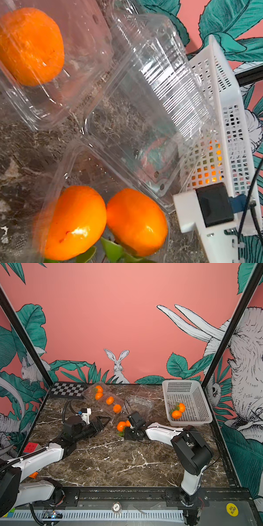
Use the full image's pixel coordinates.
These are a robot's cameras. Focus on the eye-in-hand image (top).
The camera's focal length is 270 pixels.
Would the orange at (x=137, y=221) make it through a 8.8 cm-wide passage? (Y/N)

Y.

